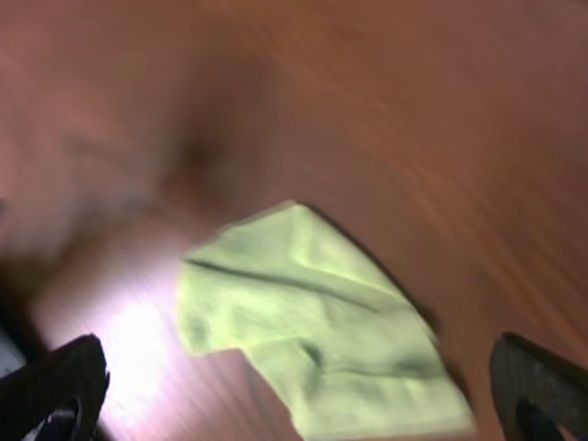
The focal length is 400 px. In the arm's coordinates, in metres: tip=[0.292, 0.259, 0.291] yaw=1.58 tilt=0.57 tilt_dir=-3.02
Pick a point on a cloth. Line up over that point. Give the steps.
Cloth: at (288, 299)
Going straight down, the gripper lands at: (313, 299)
Gap right in the image ~ -0.023 m
Gap up in the image ~ -0.001 m
Image right, in the arm's axes = (cos(yaw), sin(yaw)) = (cos(1.58), sin(1.58)) = (-0.009, 1.000)
Image up, in the arm's axes = (-sin(yaw), cos(yaw)) = (-1.000, -0.009)
Move = gap right * image right + gap up * image up = -0.023 * (-0.009, 1.000) + (-0.001) * (-1.000, -0.009) = (0.001, -0.023) m
New position = tip + move = (0.292, 0.259) + (0.001, -0.023) = (0.293, 0.236) m
Length of the move = sqrt(0.001**2 + (-0.023)**2) = 0.023 m
Lined up to begin with (within 0.02 m)? 0.023 >= 0.02, so no
